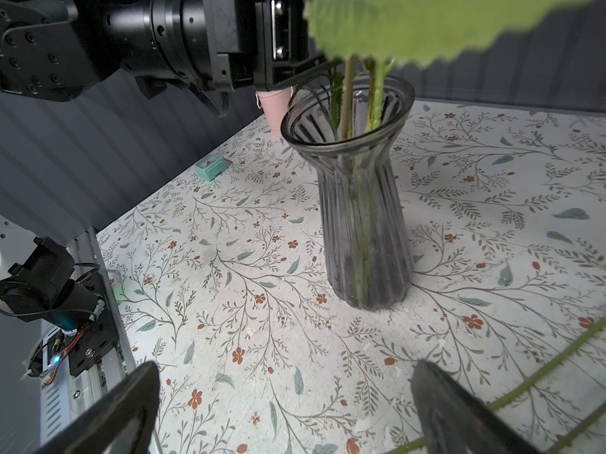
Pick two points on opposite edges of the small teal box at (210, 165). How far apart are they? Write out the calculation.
Physical size: about 6.9 cm
Edges: (199, 175), (222, 156)
Size in pixels = sqrt((222 - 199)^2 + (175 - 156)^2) = 30 px
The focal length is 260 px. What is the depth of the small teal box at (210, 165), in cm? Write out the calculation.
Depth = focal length * physical size / size in pixels = 260 * 6.9 / 30 = 59.8 cm
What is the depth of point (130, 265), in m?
0.517
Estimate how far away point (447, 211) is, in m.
0.368
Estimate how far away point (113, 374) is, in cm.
36.5
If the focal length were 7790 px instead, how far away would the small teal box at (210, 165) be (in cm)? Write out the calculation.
Depth = focal length * physical size / size in pixels = 7790 * 6.9 / 30 = 1791.7 cm
